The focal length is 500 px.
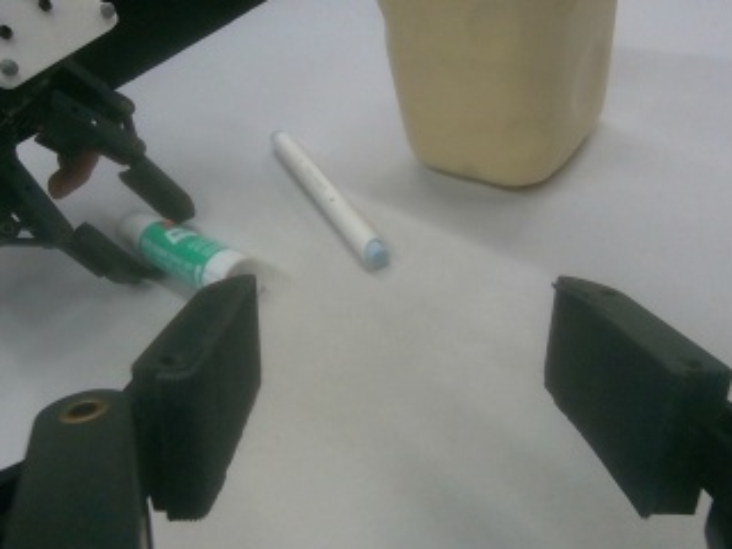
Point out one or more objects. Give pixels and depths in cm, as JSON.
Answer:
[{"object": "tan square cup", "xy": [497, 85], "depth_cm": 20.2}]

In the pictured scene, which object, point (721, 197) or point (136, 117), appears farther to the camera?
point (136, 117)

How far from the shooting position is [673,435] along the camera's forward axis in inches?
2.75

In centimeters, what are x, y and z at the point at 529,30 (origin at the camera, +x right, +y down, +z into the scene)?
(6.0, -9.0, 18.4)

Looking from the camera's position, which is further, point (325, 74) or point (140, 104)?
point (140, 104)

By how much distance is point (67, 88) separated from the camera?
0.247 metres

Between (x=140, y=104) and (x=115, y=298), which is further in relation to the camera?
(x=140, y=104)

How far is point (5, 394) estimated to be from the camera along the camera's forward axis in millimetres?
234

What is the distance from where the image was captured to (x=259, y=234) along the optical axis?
270mm

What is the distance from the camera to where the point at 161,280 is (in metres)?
0.264

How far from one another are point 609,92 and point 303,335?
0.729ft

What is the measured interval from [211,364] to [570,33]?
0.625ft

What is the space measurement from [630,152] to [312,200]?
0.166 metres

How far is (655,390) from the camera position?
7.2cm

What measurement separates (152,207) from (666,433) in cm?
28.0

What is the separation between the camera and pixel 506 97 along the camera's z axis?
204 mm

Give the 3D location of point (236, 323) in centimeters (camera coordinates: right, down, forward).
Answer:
(-2.2, 0.8, 8.5)

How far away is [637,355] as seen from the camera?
0.075 m
